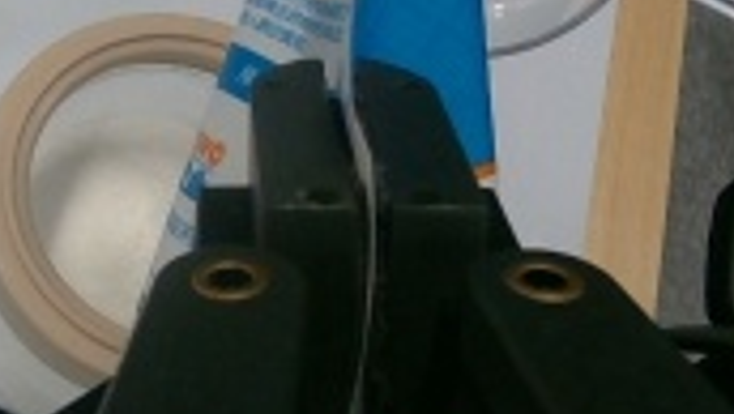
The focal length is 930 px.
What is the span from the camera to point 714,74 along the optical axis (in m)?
1.368

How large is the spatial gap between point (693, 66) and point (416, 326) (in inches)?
53.81

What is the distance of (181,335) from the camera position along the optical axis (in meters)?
0.071

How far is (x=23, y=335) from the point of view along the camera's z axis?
16.9 cm

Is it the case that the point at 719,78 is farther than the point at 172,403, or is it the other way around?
the point at 719,78

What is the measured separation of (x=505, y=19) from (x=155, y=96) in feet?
0.396

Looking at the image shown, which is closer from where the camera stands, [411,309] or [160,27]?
[411,309]

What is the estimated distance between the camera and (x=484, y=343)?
76 millimetres

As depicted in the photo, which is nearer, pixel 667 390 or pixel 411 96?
pixel 667 390

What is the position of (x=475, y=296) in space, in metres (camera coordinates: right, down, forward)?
(0.009, 0.007, 0.079)

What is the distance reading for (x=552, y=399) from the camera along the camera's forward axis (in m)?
0.067

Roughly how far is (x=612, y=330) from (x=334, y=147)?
0.037 m

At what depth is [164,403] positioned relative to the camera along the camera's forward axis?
0.063 m

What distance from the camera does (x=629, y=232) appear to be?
1.178 ft

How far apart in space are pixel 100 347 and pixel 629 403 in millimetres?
117

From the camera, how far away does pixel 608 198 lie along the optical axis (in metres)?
0.358

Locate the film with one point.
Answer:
(428, 23)

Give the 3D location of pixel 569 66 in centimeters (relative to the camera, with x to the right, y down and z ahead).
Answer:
(7.7, -5.5, 36.6)
